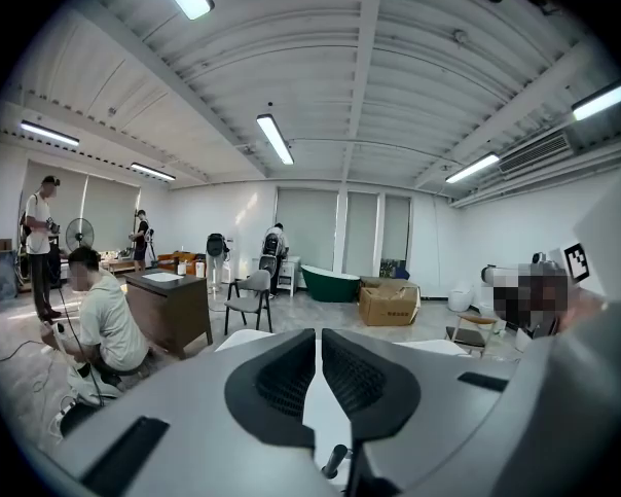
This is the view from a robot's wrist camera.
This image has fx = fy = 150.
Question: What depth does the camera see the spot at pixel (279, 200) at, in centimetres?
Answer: about 399.9cm

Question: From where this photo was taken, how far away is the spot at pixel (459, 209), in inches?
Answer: about 125.1in

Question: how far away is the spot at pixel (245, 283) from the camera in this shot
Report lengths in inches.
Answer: about 74.7in

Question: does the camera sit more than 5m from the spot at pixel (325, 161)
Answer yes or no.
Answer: no

